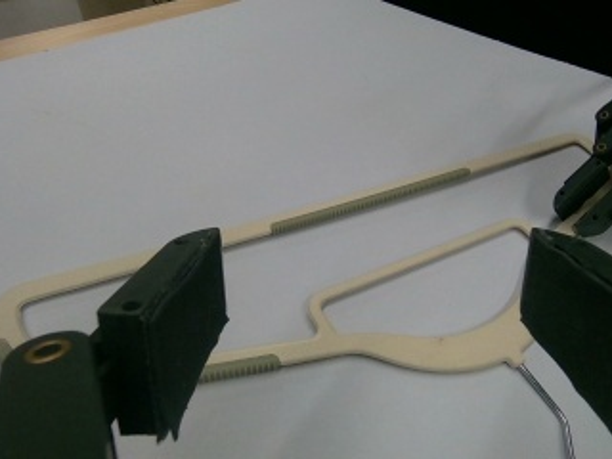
Query: Next: depth of point (x=524, y=213) minus depth of point (x=23, y=230). Reply in plain English.
Result: 3.5 cm more distance.
Query: Estimate depth: point (x=234, y=173). Reply in plain English.
Result: Looks like 27.8 cm.
Query: Please tell me the depth of point (x=115, y=129) as seen from the camera. Reply in plain English.
Result: It's about 30.3 cm away.
Query: What's the depth of point (x=383, y=188) in this frame? Reply in plain English.
Result: Its depth is about 27.6 cm.
Query: In this picture, how far from the camera is point (x=155, y=29)? Reply in plain English.
Result: The camera is 42.9 cm from point (x=155, y=29).
